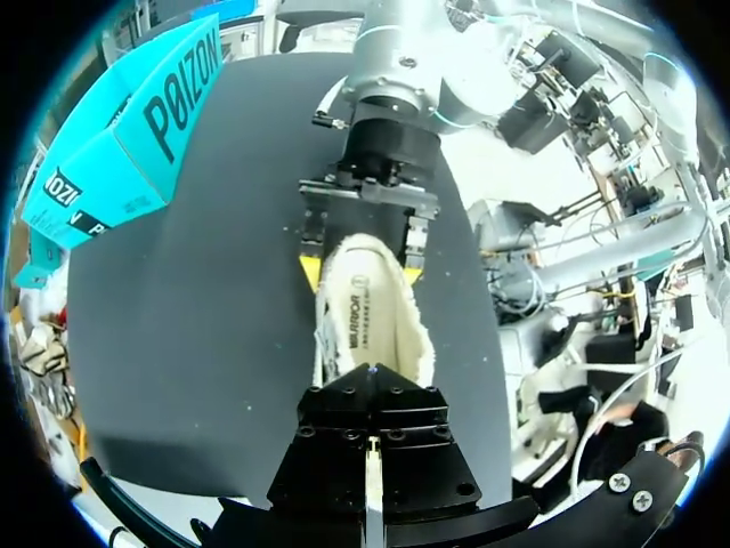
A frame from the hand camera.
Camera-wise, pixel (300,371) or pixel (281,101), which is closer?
It's pixel (300,371).
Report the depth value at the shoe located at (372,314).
About 22.7cm from the camera.
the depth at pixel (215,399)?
Approximately 19.2cm.
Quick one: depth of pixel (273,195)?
Roughly 26.1cm.
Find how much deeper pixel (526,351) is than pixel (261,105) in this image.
Just about 56.8cm.
